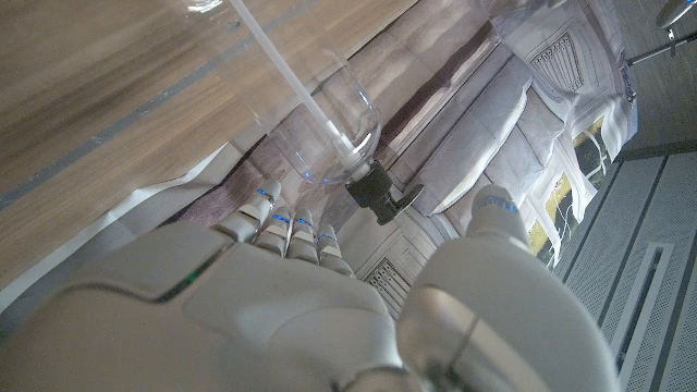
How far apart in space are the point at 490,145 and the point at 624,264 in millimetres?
1345

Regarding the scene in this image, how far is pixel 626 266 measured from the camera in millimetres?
1239

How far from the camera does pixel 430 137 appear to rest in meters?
0.555

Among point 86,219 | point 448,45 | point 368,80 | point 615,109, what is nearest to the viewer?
point 86,219

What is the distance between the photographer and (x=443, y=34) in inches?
25.40

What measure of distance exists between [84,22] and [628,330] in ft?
5.834

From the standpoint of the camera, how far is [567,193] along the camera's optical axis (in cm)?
72.5

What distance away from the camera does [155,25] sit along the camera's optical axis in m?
0.156

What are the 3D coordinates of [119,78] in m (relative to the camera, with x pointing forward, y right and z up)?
(0.169, -0.157, 0.080)

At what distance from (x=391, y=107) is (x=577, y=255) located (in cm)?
162.8

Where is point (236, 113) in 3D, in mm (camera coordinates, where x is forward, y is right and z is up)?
(388, -172, 131)

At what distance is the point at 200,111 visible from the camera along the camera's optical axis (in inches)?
11.57

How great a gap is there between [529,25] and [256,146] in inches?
35.36

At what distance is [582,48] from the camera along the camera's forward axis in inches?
30.35

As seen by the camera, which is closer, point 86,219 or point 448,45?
point 86,219

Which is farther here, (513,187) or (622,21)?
(622,21)

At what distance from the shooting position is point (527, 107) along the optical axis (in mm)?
680

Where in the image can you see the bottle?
(326,130)
